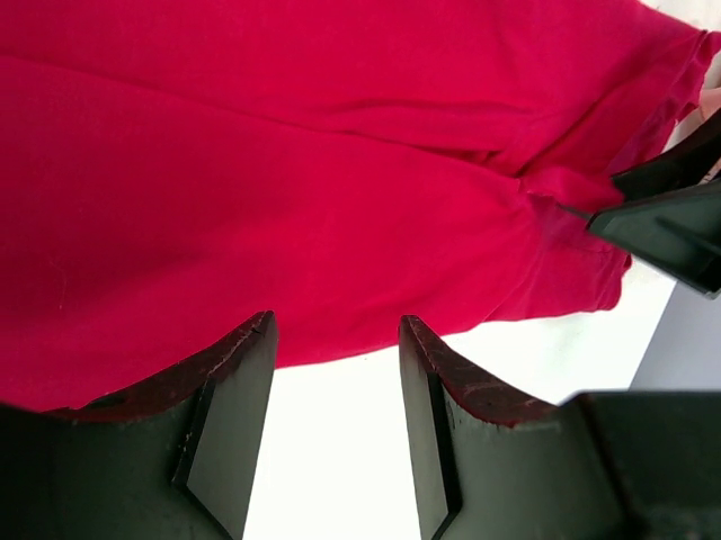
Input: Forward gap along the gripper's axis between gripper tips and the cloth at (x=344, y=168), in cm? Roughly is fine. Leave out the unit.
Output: 8
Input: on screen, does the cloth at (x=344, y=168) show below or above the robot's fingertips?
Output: above
